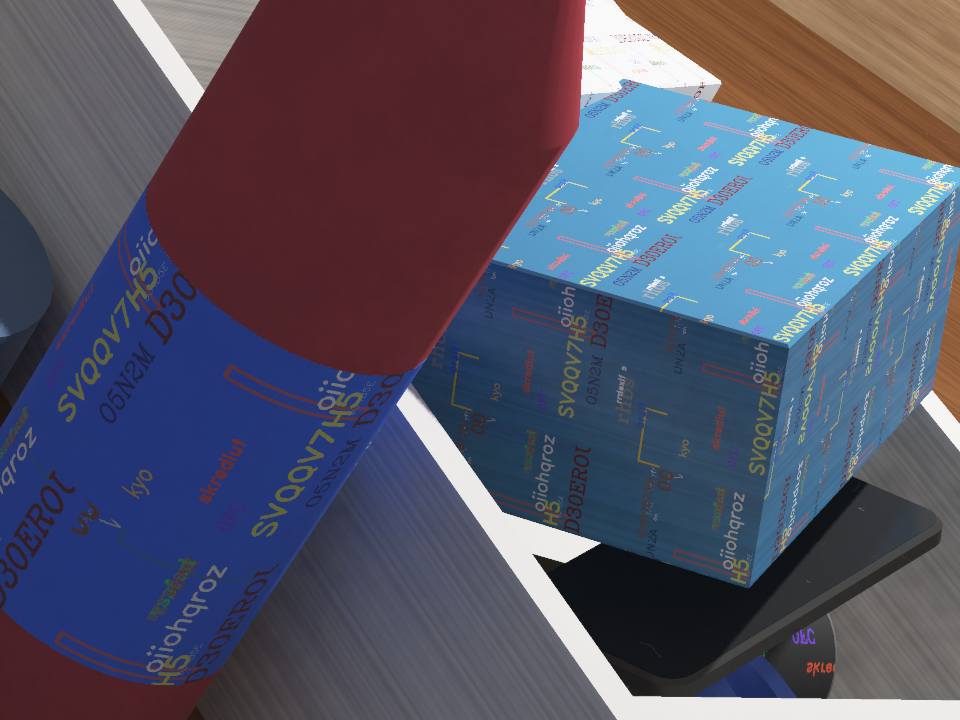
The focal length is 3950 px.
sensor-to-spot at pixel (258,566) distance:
1071 mm.
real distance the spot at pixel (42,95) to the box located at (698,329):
249 mm.
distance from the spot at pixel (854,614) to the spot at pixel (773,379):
226 mm.
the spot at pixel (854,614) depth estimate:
1305 mm.
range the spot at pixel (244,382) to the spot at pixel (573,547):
335 mm.
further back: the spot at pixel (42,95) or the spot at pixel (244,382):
The spot at pixel (42,95).
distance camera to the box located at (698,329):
1102 mm.
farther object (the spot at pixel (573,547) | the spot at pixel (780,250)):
The spot at pixel (573,547).
